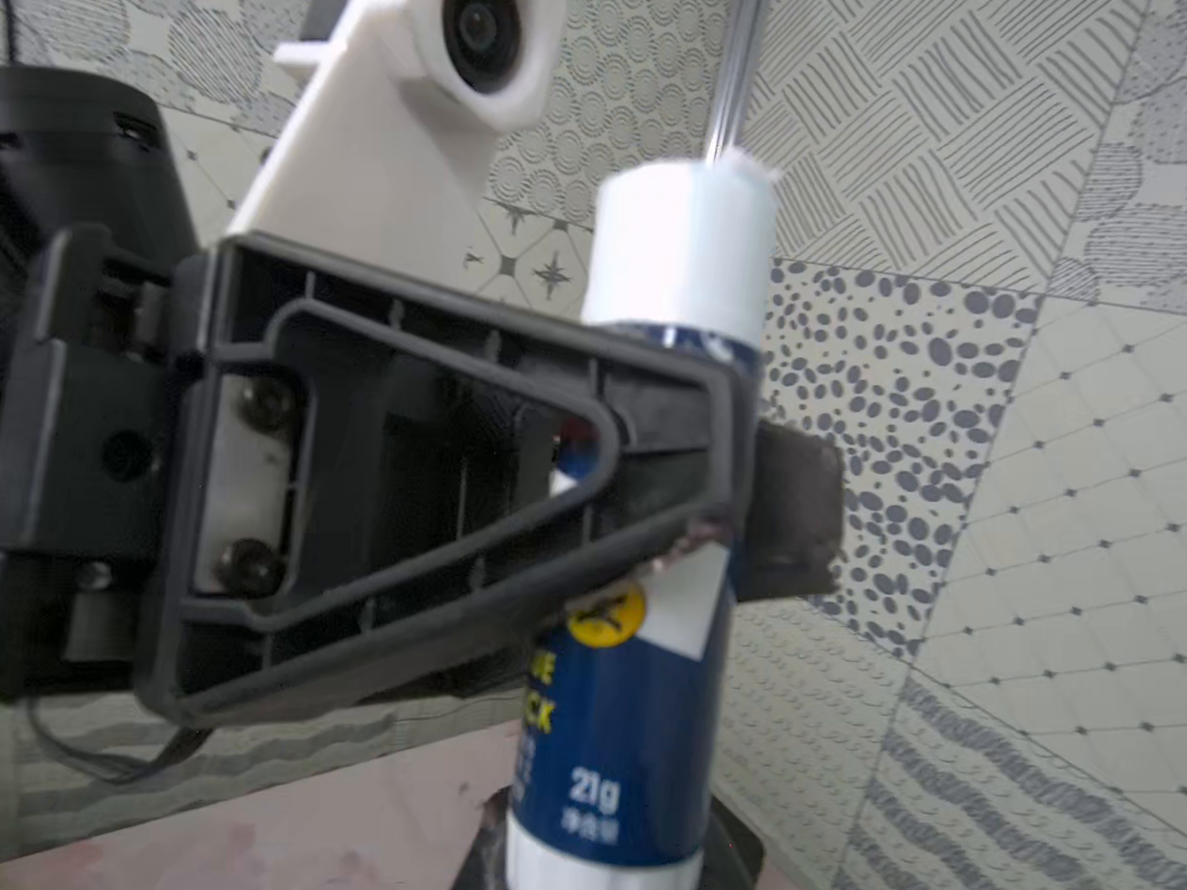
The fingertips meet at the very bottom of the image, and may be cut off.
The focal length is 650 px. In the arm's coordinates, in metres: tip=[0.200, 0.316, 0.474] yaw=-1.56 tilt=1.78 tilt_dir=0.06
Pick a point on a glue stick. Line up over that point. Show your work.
Glue stick: at (625, 720)
Spot straight below the gripper: (593, 852)
Gap right in the image ≈ -0.002 m
Gap up in the image ≈ -0.017 m (as if seen from straight overhead; perspective puts the point's pixel above the landing spot)
Image right, in the arm's axes = (cos(yaw), sin(yaw)) = (cos(-1.56), sin(-1.56)) = (0.011, -1.000)
Image up, in the arm's axes = (-sin(yaw), cos(yaw)) = (1.000, 0.011)
Move = gap right · image right + gap up · image up = -0.002 · (0.011, -1.000) + (-0.017) · (1.000, 0.011) = (-0.017, 0.002) m
New position = tip + move = (0.200, 0.316) + (-0.017, 0.002) = (0.183, 0.318) m
Distance to move = √((-0.017)² + 0.002²) = 0.017 m
Lined up before the move (within 0.02 m)? 0.017 < 0.02, so yes
